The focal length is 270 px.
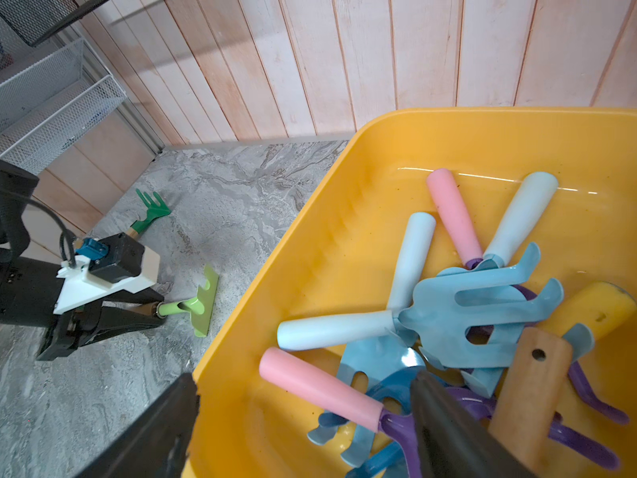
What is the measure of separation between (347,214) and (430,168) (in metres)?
0.112

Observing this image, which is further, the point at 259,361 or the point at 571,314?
the point at 259,361

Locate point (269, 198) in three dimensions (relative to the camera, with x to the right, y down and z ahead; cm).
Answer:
(-7.9, -6.0, 41.5)

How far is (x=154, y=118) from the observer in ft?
2.217

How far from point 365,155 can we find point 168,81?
0.535 m

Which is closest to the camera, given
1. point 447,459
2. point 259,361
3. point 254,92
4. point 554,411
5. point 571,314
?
point 447,459

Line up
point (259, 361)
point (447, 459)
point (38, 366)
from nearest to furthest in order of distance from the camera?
point (447, 459), point (259, 361), point (38, 366)

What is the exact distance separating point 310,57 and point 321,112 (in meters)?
0.086

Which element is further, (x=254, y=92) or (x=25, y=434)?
(x=254, y=92)

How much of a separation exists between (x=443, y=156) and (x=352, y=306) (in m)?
0.184

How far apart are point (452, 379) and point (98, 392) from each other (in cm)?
37.8

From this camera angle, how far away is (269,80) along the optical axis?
18.66 inches

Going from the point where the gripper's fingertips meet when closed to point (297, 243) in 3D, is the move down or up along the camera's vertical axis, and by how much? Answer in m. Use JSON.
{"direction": "up", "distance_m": 0.045}

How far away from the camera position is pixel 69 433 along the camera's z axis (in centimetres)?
28.5

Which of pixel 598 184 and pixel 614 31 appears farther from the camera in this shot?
pixel 614 31

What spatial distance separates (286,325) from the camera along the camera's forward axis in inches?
9.42

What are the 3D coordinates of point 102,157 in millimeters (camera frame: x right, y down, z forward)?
(-506, -177, 596)

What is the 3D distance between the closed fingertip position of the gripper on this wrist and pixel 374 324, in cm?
13.2

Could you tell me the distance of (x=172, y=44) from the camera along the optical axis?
1.647 ft

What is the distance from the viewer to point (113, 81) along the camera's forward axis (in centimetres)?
55.4

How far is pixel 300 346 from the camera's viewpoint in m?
0.232

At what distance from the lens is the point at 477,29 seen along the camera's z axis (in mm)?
313

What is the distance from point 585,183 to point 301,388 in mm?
293

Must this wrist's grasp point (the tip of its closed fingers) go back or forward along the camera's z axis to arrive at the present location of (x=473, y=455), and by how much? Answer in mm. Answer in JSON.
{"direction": "back", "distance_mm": 32}

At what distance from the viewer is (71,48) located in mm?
489

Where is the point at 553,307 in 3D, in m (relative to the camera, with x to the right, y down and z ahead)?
(0.153, 0.042, 0.183)

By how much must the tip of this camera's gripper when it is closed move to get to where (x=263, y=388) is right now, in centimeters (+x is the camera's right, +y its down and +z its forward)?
(-4.4, 7.2, 13.7)
